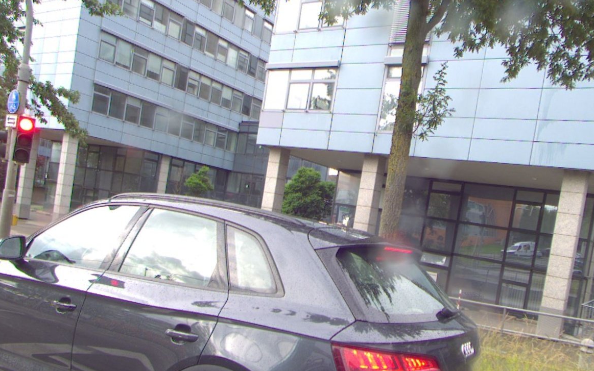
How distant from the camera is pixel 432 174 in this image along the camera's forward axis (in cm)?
2332

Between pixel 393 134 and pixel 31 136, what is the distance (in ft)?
22.4

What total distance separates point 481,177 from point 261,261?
2032 cm

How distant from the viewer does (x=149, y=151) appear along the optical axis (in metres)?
38.5

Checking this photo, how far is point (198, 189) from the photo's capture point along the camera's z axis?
3662cm

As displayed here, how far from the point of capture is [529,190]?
22.0 metres

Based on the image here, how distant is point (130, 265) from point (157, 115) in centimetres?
3706

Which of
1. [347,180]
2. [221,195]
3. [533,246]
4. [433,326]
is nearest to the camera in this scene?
[433,326]

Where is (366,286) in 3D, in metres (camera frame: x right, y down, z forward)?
(0.37, 0.51, 2.60)

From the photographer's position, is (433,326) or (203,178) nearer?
(433,326)

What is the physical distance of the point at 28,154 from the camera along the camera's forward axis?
957 cm

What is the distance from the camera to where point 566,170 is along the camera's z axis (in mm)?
16102

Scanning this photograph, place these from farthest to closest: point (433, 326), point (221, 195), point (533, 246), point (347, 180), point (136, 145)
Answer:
point (221, 195)
point (136, 145)
point (347, 180)
point (533, 246)
point (433, 326)

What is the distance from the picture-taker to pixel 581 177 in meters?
15.8

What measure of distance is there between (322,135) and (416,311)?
18364mm

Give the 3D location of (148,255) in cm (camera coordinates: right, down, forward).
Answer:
(-94, 43, 322)

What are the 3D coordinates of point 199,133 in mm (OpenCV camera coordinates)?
(-8352, -4194, 44582)

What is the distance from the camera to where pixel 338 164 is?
25.7 m

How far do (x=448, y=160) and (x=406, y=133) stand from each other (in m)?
12.7

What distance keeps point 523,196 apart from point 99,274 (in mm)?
25466

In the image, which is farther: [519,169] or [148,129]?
[148,129]

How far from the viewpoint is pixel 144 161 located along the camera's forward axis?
126 feet

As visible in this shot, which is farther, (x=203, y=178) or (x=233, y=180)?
(x=233, y=180)
